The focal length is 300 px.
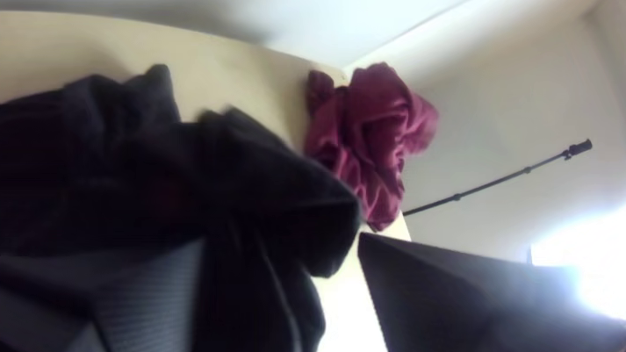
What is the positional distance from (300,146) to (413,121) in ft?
0.492

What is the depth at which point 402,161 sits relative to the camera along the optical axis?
0.439 metres

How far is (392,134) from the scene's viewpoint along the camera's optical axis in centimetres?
36.4

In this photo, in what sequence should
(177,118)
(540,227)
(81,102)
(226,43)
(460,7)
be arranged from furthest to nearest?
(540,227), (460,7), (226,43), (177,118), (81,102)

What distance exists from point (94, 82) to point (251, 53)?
219mm

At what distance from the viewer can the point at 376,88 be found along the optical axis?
35.6cm

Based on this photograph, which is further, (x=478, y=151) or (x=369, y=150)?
(x=478, y=151)

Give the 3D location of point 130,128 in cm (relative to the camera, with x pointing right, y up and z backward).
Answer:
(-11.2, 2.9, -16.1)

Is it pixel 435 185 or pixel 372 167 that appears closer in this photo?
pixel 372 167

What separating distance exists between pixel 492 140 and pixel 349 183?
99.9 centimetres

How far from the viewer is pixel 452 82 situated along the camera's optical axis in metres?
1.156

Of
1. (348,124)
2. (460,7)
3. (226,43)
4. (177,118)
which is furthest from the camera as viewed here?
(460,7)

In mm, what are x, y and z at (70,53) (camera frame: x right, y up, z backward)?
(-180, 90, -158)

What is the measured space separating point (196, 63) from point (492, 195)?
3.843 ft

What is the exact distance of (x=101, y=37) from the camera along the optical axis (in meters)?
0.184

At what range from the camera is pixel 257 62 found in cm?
34.4

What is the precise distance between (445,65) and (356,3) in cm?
79.4

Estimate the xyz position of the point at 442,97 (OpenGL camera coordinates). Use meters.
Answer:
(0.555, 0.325, -1.180)

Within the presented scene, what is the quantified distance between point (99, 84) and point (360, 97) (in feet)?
0.944

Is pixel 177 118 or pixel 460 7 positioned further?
pixel 460 7

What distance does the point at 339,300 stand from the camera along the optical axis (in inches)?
12.58

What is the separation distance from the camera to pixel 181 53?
251 mm

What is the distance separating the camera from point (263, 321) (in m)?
0.106
